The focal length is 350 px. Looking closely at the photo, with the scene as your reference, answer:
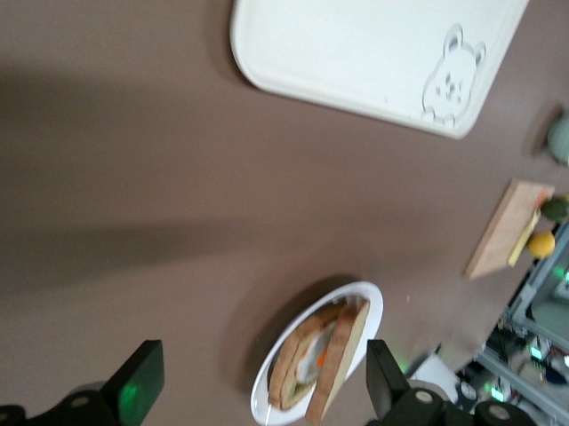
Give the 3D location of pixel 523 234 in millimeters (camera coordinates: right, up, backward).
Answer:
(626, -47, -906)

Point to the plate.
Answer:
(374,303)

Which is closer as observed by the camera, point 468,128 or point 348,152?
point 348,152

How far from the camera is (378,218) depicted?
43.6 cm

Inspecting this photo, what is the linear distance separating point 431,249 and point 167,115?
1.696ft

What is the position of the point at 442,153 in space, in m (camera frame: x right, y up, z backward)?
(0.212, 0.086, -0.469)

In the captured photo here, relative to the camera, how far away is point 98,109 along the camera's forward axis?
19.2 centimetres

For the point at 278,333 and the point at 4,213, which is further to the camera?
the point at 278,333

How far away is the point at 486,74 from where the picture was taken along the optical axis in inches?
17.20

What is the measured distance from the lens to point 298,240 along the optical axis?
0.356 metres

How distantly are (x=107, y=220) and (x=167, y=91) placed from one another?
0.091 m

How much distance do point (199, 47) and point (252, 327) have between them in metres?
0.276

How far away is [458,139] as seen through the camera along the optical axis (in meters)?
0.480

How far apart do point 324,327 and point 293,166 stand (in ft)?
0.656

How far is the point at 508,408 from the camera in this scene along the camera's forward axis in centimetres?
9.4

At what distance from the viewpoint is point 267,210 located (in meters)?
0.309

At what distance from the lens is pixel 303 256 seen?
37.2 cm

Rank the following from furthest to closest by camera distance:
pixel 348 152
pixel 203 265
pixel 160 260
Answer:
pixel 348 152 → pixel 203 265 → pixel 160 260
